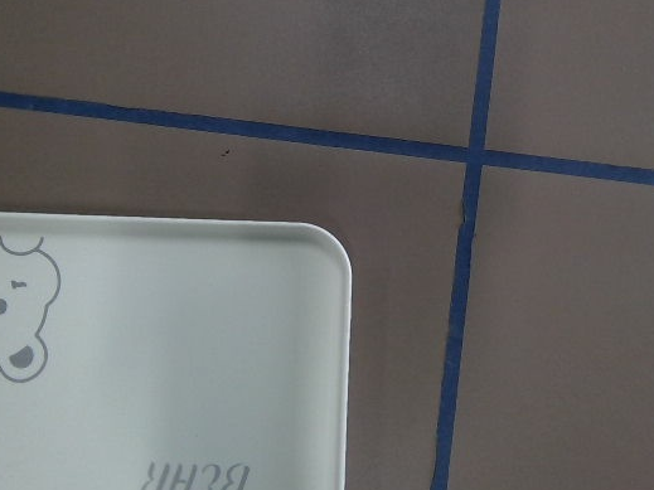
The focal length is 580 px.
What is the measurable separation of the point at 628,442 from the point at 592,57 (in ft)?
0.803

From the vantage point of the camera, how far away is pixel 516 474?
35.6cm

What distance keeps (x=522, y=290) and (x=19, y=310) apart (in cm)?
31.4

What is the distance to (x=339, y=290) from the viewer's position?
1.191ft

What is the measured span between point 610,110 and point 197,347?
302 millimetres

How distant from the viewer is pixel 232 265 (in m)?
0.368

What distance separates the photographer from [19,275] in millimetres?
373

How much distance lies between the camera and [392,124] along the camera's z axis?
0.371 m

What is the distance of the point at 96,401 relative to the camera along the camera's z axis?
1.202 ft

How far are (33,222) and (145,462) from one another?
0.165 m

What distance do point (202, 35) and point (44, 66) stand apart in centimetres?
10.3

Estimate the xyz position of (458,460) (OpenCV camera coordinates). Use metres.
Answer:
(0.080, 0.132, 0.357)

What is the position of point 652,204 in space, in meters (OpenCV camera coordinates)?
(0.207, -0.026, 0.362)

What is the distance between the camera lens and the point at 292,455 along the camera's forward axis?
35.9 centimetres

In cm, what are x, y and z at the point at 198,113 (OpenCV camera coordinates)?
(-8.2, -8.4, 37.6)

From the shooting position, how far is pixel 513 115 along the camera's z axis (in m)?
0.368

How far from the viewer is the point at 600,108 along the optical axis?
0.367m

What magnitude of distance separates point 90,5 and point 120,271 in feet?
0.574
